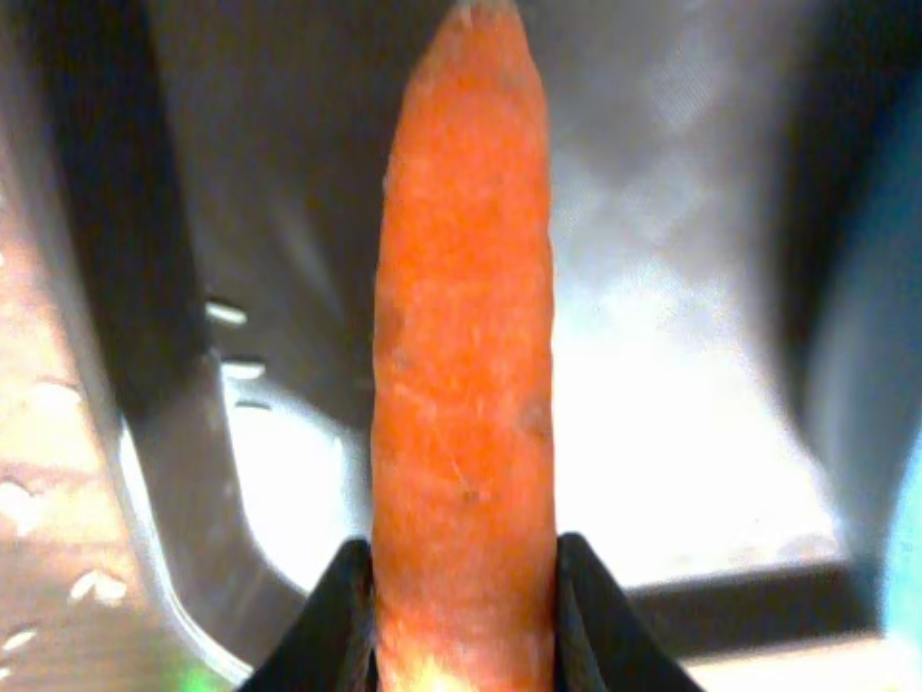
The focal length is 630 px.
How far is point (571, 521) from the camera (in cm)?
13.3
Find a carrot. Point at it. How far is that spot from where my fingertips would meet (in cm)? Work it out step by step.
Where the fingertips would meet: pixel (465, 567), depth ≈ 9.5 cm
Carrot: pixel (463, 525), depth ≈ 7.4 cm
Ahead = object depth - fingertip depth = 7.4 - 9.5 = -2.1 cm
Right of the fingertips ≈ 0.0 cm
Down from the fingertips ≈ -1.3 cm
Straight-line distance = √(ahead² + right² + down²) = √((-2.1)² + 0.0² + (-1.3)²) = 2.5 cm
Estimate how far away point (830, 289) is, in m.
0.12
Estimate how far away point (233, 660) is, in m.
0.14
